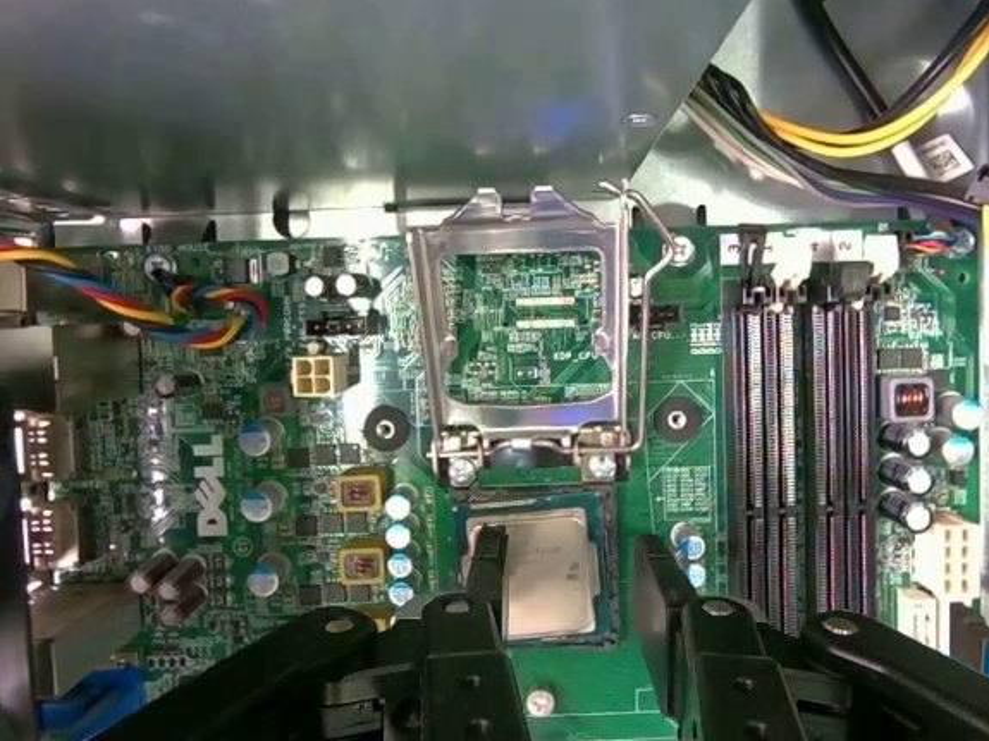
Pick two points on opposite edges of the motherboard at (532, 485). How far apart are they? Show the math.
Actual span ~ 24.6 cm
Edges: (43, 495), (977, 477)
Span in the image = sqrt((977 - 43)**2 + (495 - 477)**2) = 934 px
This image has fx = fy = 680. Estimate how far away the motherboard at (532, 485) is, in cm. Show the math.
Depth = focal length * actual span / span in the image = 680 * 24.6 / 934 = 17.9 cm
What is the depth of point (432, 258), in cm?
15.4
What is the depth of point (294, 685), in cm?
8.8
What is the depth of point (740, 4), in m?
0.066
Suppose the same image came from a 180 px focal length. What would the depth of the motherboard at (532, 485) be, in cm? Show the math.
Depth = focal length * actual span / span in the image = 180 * 24.6 / 934 = 4.7 cm
